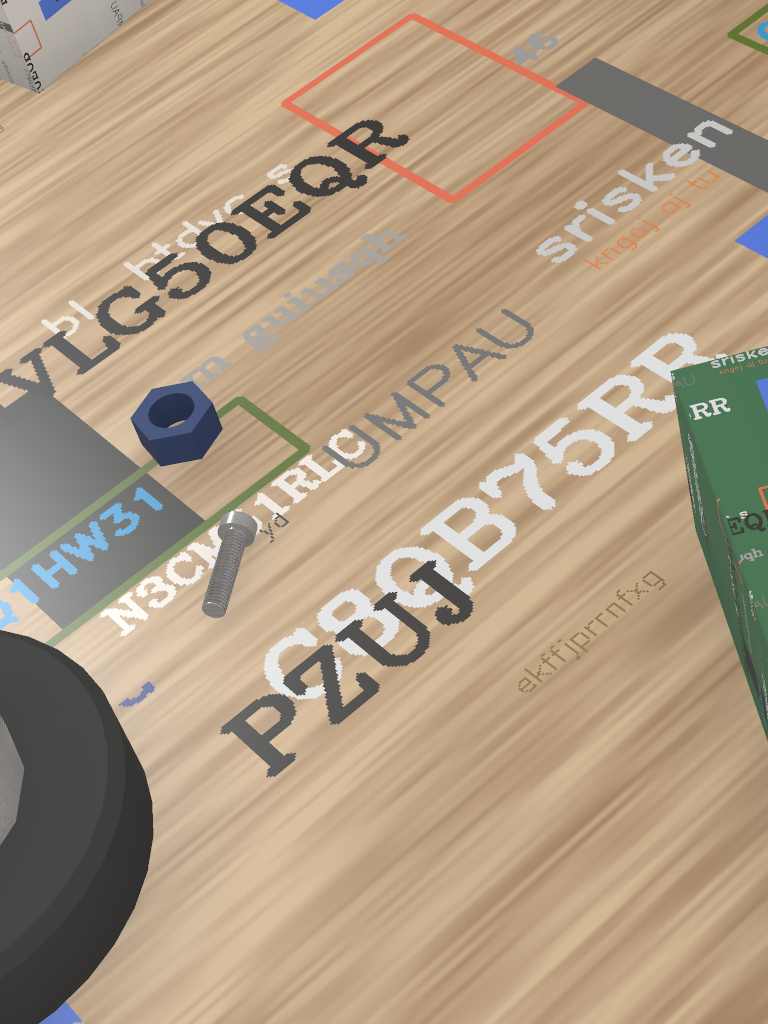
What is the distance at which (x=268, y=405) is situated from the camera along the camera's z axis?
0.723 m

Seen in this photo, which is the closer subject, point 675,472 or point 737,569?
point 737,569

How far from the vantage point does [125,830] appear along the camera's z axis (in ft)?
1.906

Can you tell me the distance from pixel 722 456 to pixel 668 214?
0.669 feet

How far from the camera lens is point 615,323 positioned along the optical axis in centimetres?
71.3

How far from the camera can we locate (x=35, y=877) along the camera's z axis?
565mm

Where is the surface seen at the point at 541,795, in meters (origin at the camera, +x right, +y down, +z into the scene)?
(0.045, 0.081, 0.589)

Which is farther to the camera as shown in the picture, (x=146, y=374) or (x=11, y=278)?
(x=11, y=278)

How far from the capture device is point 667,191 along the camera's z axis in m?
0.754

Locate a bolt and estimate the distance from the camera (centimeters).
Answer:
(228, 560), 66.4 centimeters

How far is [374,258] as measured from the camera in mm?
764

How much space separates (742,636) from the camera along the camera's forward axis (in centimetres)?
57.9

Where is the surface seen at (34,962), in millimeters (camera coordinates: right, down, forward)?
(-94, 122, 556)

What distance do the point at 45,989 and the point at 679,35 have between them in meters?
0.458

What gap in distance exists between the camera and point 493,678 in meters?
0.621

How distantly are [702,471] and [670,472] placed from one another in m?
0.088

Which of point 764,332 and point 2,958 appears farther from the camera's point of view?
point 764,332

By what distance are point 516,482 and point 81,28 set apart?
13.48 inches
